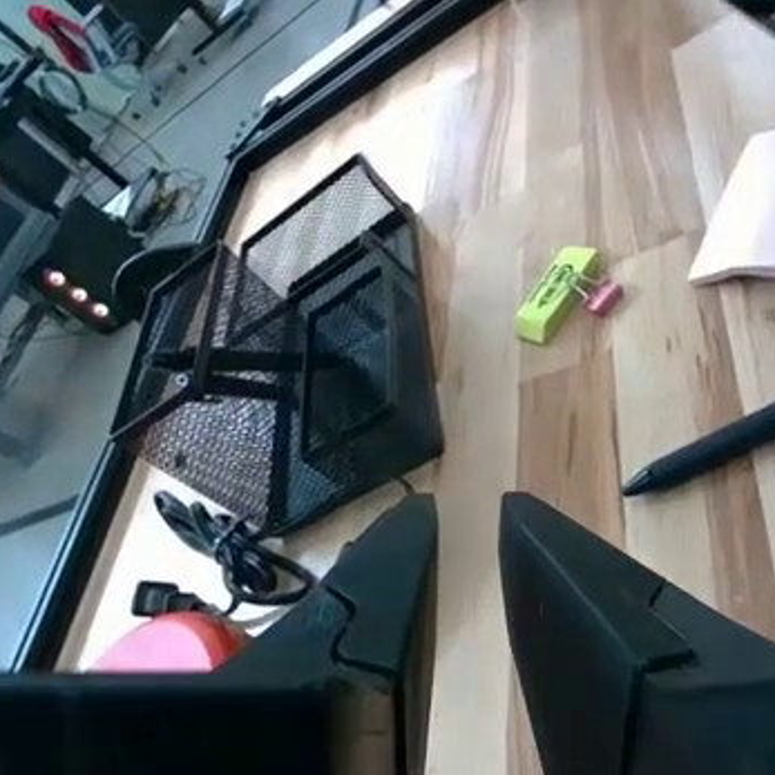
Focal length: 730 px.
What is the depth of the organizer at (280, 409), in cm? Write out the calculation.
Physical span ≈ 13.7 cm
Edge pixels: (214, 246), (364, 489)
Apparent span = √((364 − 214)² + (489 − 246)²) = 286 px
Depth = focal length × physical span ÷ apparent span = 730 × 13.7 ÷ 286 = 35.0 cm
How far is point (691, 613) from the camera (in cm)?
6.8
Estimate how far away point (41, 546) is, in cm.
270.7
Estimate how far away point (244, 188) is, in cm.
70.4
